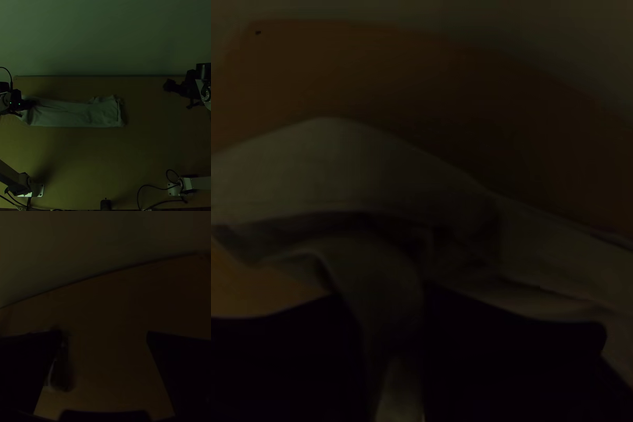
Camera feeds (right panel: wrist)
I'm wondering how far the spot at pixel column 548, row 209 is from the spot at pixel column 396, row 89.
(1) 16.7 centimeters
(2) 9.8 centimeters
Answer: (1)
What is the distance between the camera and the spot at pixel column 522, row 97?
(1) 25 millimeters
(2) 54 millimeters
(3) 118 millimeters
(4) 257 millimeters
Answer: (4)
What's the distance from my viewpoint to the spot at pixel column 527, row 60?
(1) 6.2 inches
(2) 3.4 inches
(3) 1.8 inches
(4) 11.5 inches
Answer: (4)
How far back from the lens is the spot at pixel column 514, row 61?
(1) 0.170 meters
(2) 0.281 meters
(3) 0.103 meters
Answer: (2)
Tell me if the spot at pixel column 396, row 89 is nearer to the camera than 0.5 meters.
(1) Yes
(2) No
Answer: (1)
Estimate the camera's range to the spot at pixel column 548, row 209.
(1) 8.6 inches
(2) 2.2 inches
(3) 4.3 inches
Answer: (1)
